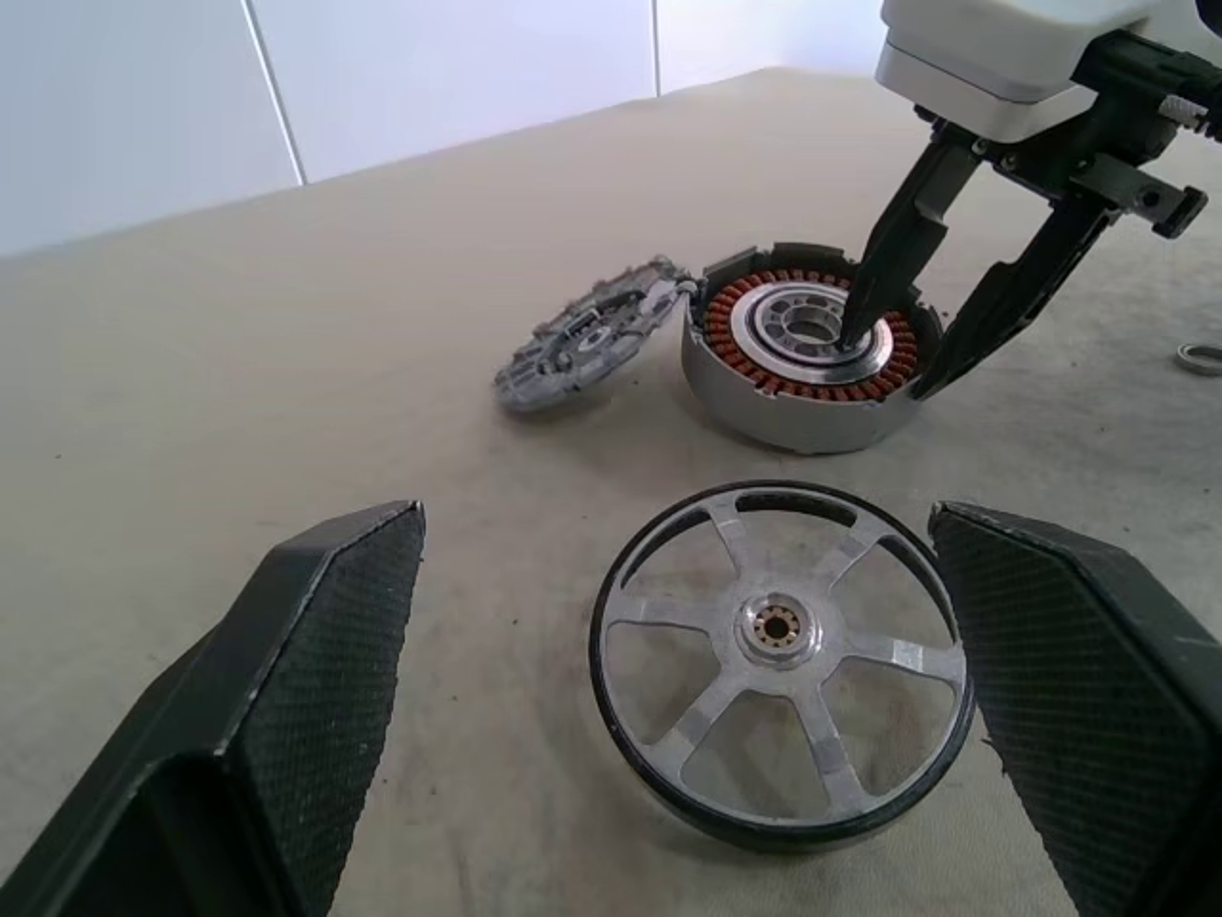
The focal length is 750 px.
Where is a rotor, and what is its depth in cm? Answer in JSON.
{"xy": [781, 660], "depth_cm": 17.4}
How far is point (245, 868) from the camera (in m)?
0.060
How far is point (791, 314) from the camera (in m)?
0.284
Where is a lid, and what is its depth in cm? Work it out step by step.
Pixel: (594, 346)
Opposite edges: (508, 411), (672, 262)
Size in the image = sqrt((672 - 508)^2 + (411 - 262)^2) = 222 px
Physical size: about 8.6 cm
Distance from the camera = focal length * physical size / size in the image = 750 * 8.6 / 222 = 29.1 cm
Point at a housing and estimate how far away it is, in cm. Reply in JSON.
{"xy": [802, 367], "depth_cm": 26.6}
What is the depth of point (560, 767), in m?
0.179
